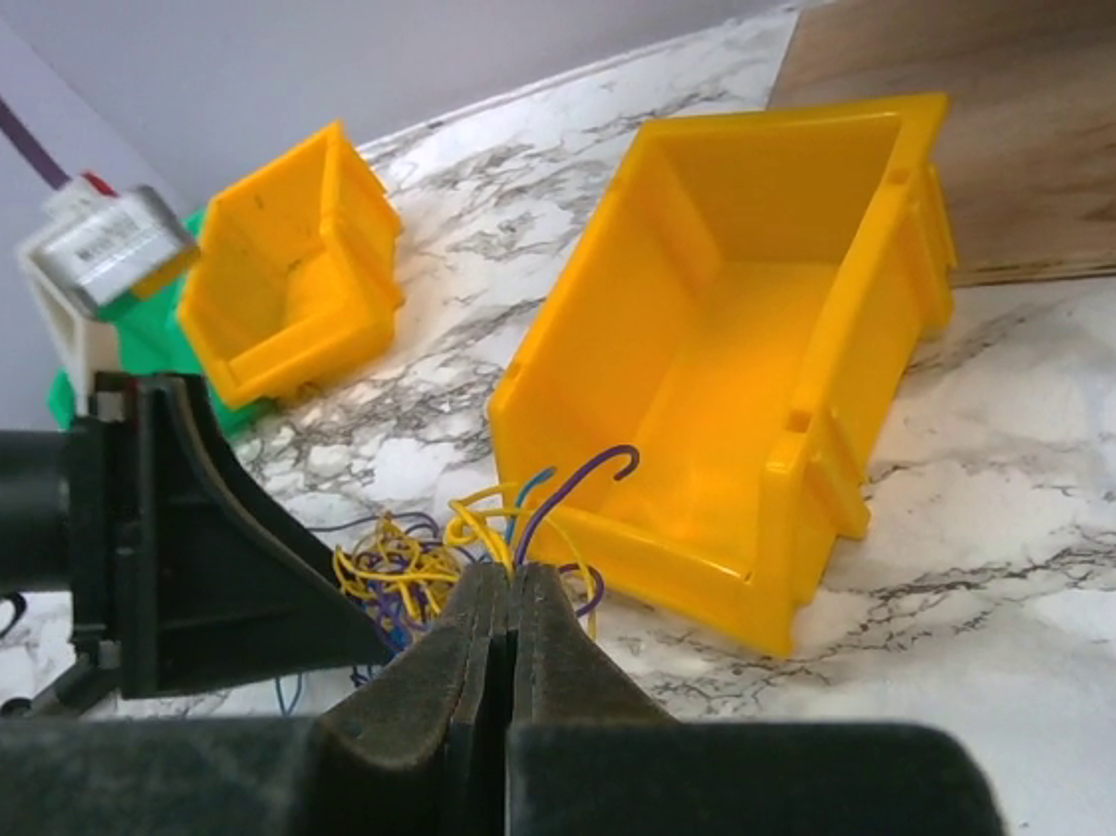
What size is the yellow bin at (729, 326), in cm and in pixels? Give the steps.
True size ≈ 18.2 cm
Edges: (625, 590), (830, 107)
Size in the image = √((830 − 625)² + (590 − 107)²) = 525 px
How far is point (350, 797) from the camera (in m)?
0.041
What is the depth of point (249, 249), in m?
0.577
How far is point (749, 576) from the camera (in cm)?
23.9
